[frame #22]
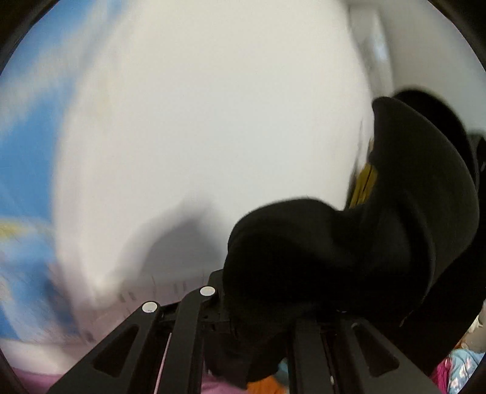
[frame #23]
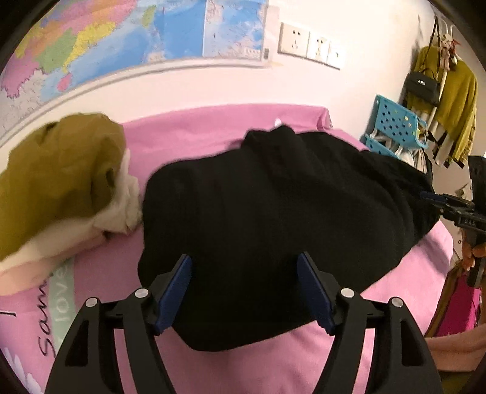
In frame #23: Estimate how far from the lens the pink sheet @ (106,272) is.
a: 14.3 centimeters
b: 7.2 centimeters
a: 14.3 centimeters
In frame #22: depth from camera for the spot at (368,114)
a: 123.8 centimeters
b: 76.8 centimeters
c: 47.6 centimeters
b: 76.8 centimeters
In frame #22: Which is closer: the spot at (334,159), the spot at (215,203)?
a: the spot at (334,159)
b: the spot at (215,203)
b: the spot at (215,203)
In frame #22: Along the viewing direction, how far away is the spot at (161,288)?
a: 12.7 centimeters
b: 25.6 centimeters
b: 25.6 centimeters
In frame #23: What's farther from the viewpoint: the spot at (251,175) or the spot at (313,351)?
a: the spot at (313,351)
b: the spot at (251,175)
b: the spot at (251,175)
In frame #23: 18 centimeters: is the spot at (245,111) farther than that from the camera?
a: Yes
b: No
a: Yes
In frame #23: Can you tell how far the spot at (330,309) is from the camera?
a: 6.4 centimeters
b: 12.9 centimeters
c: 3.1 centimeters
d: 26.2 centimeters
a: 6.4 centimeters
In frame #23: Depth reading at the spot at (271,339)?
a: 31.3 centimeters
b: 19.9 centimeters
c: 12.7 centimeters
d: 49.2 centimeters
c: 12.7 centimeters
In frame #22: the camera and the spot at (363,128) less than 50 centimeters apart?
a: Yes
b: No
b: No
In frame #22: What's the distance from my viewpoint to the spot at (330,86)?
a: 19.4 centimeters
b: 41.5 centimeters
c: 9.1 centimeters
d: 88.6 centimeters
b: 41.5 centimeters
